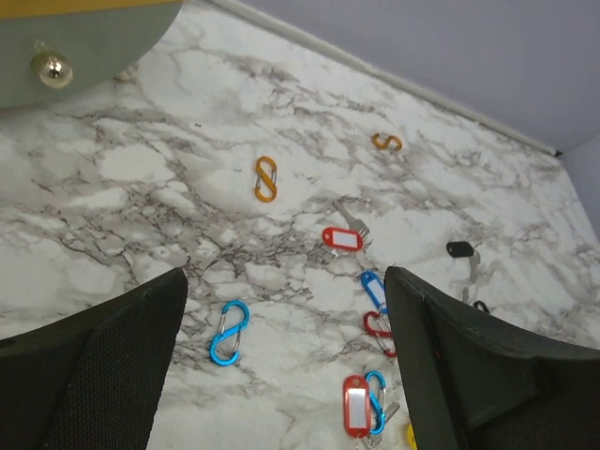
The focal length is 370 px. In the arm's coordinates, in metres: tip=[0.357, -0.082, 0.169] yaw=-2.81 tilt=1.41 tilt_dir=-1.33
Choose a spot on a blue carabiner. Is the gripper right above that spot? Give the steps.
Blue carabiner: at (223, 333)
Going straight down, the gripper lands at: (192, 349)
Gap right in the image ~ 0.022 m
Gap up in the image ~ 0.014 m
Image right, in the arm's axes = (cos(yaw), sin(yaw)) = (cos(-2.81), sin(-2.81)) = (-0.946, -0.326)
Image up, in the arm's axes = (-sin(yaw), cos(yaw)) = (0.326, -0.946)
Move = gap right * image right + gap up * image up = 0.022 * (-0.946, -0.326) + 0.014 * (0.326, -0.946) = (-0.016, -0.020) m
Goal = tip + move = (0.357, -0.082) + (-0.016, -0.020) = (0.341, -0.102) m
Distance to move = sqrt((-0.016)**2 + (-0.020)**2) = 0.026 m
Lined up (within 0.02 m)? 0.026 >= 0.02, so no
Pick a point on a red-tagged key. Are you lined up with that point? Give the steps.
Red-tagged key: at (338, 238)
Going straight down, the gripper lands at: (192, 349)
Gap right in the image ~ 0.135 m
Gap up in the image ~ 0.124 m
Image right, in the arm's axes = (cos(yaw), sin(yaw)) = (cos(-2.81), sin(-2.81)) = (-0.946, -0.326)
Image up, in the arm's axes = (-sin(yaw), cos(yaw)) = (0.326, -0.946)
Move = gap right * image right + gap up * image up = 0.135 * (-0.946, -0.326) + 0.124 * (0.326, -0.946) = (-0.087, -0.161) m
Goal = tip + move = (0.357, -0.082) + (-0.087, -0.161) = (0.270, -0.243) m
Distance to move = sqrt((-0.087)**2 + (-0.161)**2) = 0.183 m
Lined up (within 0.02 m)? 0.183 >= 0.02, so no
